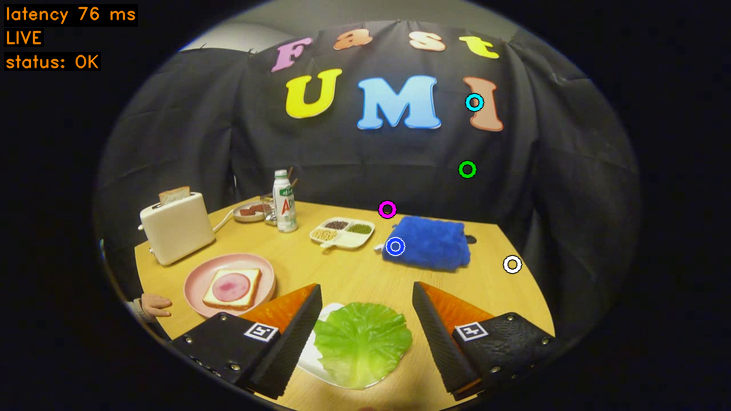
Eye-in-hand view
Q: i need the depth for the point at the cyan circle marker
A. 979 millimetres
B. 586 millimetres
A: B. 586 millimetres
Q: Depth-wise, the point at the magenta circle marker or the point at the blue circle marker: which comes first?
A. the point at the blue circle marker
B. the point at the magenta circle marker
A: A. the point at the blue circle marker
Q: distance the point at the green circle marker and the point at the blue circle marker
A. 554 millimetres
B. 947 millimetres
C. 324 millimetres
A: A. 554 millimetres
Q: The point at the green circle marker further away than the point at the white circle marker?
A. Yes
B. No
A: A. Yes
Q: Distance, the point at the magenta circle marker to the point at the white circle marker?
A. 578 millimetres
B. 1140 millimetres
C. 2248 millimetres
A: A. 578 millimetres
